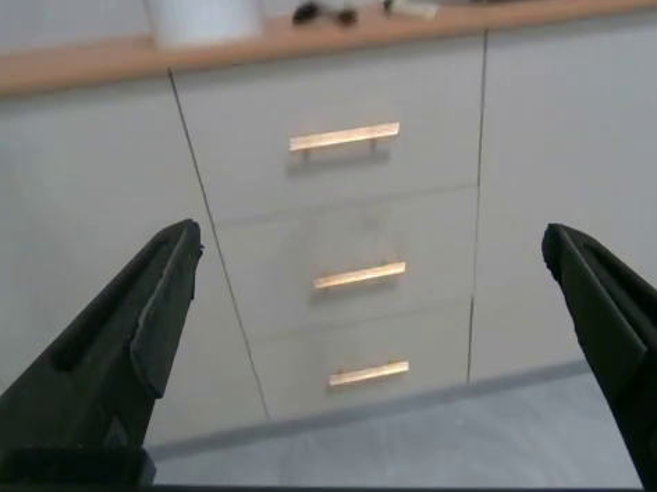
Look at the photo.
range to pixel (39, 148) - 0.571 m
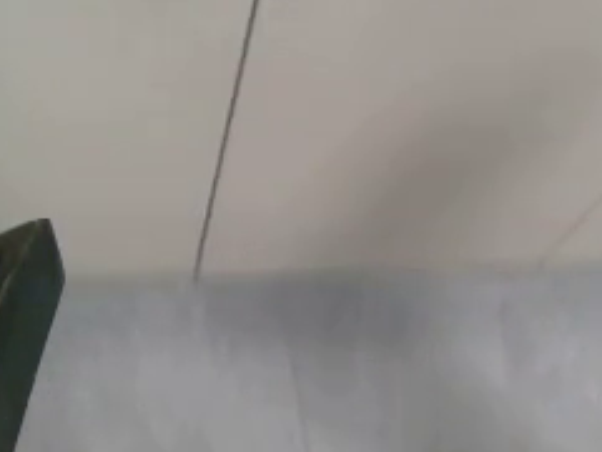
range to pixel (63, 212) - 0.670 m
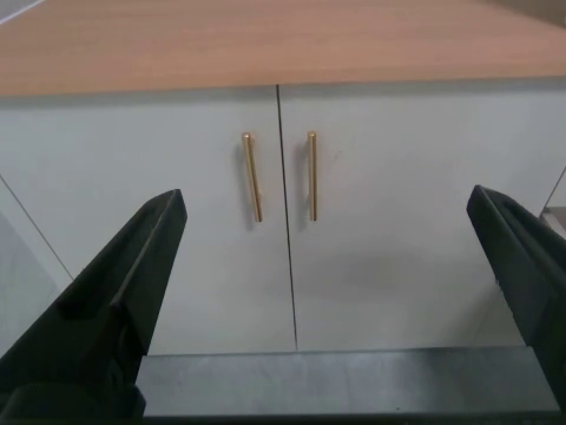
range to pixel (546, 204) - 0.550 m
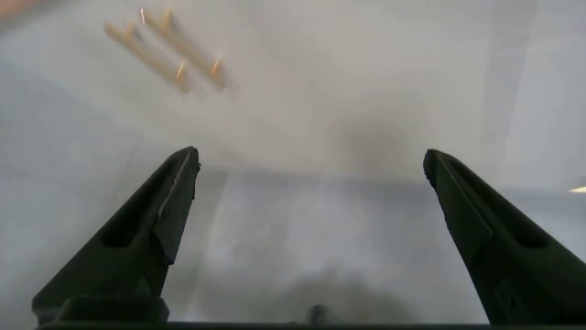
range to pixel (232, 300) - 0.919 m
